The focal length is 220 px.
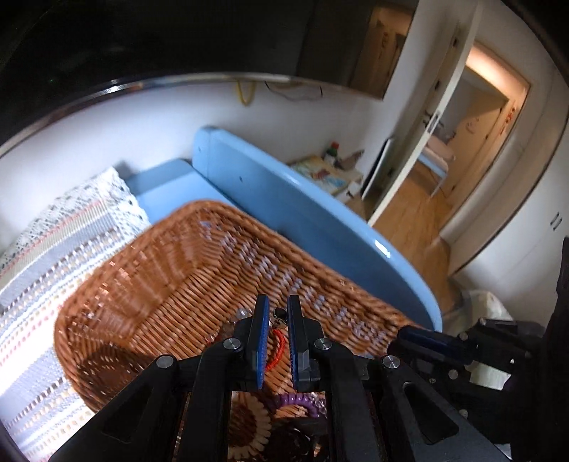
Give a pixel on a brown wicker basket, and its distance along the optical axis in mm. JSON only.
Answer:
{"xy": [149, 284], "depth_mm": 159}

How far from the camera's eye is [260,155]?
0.239 metres

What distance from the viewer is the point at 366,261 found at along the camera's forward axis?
0.203 metres

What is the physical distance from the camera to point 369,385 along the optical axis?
63mm

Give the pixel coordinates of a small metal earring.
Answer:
[280, 313]

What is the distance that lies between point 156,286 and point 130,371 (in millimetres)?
79

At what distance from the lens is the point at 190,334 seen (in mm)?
161

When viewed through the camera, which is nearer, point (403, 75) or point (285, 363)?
point (285, 363)

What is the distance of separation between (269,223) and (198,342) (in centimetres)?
16.4

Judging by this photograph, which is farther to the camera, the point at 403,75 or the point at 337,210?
the point at 403,75

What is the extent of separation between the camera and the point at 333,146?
739 mm

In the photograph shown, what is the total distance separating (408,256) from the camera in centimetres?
149.1

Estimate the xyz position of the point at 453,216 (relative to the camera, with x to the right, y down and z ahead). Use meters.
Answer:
(1.711, -0.260, 1.643)

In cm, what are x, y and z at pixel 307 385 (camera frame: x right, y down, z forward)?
(1.0, 5.2, 6.7)

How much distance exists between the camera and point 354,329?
177 millimetres

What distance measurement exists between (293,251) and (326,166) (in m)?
0.604

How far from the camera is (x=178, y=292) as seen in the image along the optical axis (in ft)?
0.602

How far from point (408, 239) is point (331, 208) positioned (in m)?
1.771

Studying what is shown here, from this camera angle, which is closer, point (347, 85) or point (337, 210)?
point (337, 210)
